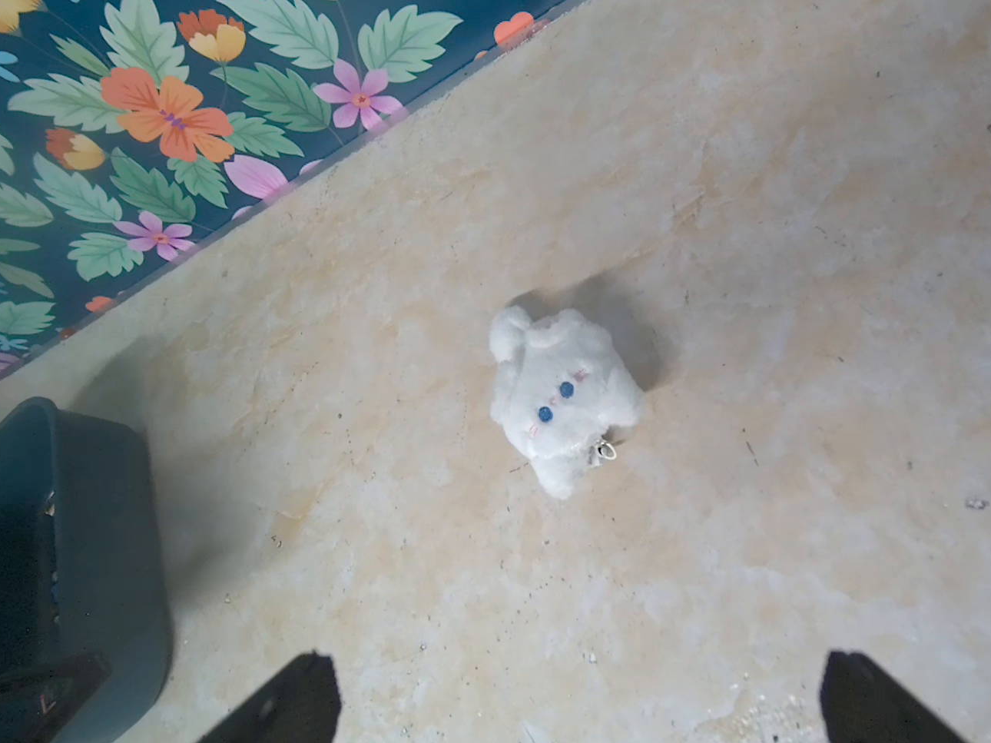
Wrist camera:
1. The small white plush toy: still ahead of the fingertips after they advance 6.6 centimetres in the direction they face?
yes
